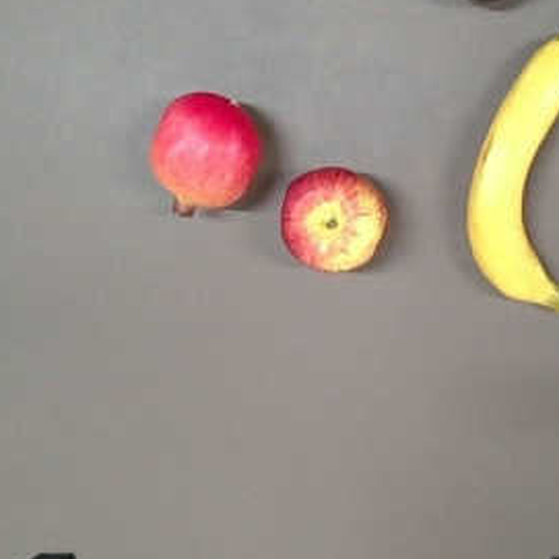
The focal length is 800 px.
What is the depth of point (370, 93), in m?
0.580
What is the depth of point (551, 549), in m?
0.614
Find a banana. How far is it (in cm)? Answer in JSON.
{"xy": [506, 256], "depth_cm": 55.1}
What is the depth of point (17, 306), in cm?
64.3
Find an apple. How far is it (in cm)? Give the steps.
Location: (337, 215)
Endpoints: (281, 219), (386, 219)
Span in the image = 386 − 281 = 105 px
True span ≈ 7.1 cm
Depth = focal length × true span / span in the image = 800 × 7.1 / 105 = 54.1 cm
